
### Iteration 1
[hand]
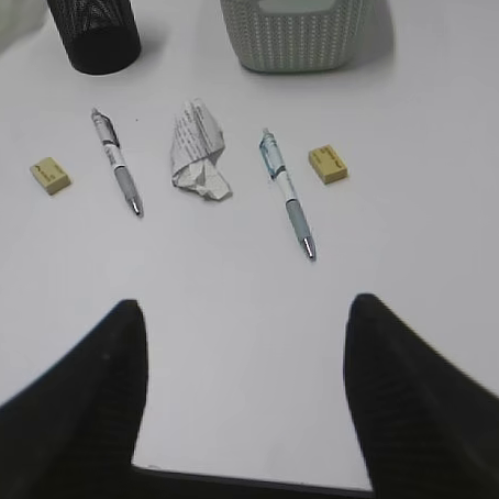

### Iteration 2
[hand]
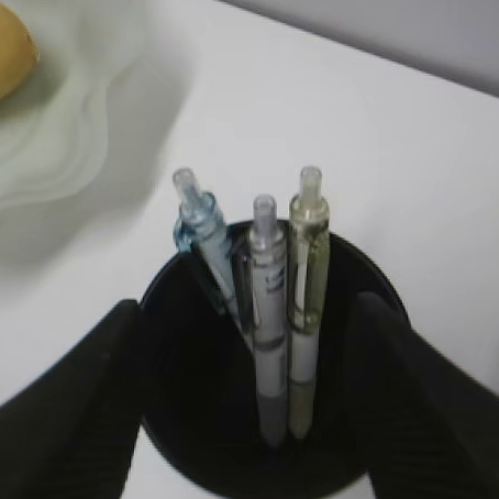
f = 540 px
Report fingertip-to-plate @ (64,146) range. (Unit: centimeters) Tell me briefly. 19.3 centimetres from the fingertips.
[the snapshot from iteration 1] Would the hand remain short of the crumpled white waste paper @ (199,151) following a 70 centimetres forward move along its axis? No.
